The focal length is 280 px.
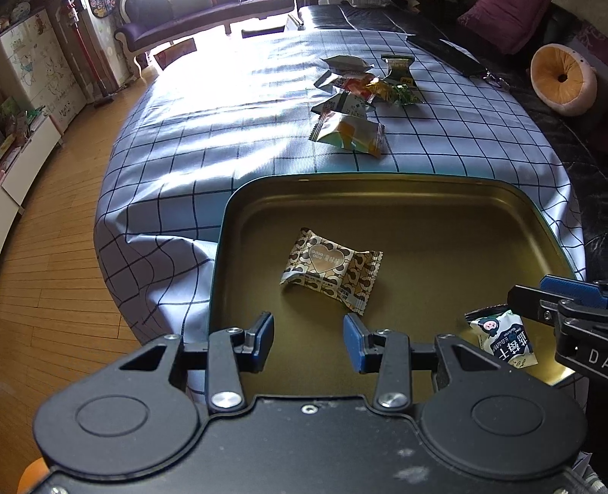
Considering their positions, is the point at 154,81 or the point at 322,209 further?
the point at 154,81

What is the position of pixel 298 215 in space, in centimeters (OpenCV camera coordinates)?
(-1.2, -3.1, 25.8)

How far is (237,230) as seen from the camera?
0.796 ft

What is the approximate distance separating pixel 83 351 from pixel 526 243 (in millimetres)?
1269

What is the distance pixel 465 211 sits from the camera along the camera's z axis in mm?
261

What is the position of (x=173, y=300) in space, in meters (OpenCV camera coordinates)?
(-0.122, 0.045, 0.227)

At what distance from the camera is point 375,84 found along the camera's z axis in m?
0.320

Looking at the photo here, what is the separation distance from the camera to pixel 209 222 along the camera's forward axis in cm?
26.9

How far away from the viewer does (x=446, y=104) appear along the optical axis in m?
0.335

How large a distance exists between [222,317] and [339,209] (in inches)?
5.58

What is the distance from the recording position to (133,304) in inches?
11.83

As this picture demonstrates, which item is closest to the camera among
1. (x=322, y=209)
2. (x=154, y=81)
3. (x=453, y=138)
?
(x=322, y=209)

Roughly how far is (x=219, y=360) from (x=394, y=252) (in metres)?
0.194

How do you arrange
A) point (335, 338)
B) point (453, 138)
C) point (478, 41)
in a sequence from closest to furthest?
point (335, 338) → point (453, 138) → point (478, 41)

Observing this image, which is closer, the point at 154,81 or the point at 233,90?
the point at 233,90

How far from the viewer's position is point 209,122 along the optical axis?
32.9 centimetres

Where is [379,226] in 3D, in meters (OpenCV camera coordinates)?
(0.061, -0.021, 0.253)

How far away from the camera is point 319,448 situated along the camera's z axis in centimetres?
4.6

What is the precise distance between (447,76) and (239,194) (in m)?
0.409

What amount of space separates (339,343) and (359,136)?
0.204m

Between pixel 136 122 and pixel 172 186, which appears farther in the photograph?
pixel 136 122

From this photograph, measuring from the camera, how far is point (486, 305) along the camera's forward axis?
21.1 cm

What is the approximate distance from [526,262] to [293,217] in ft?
0.788
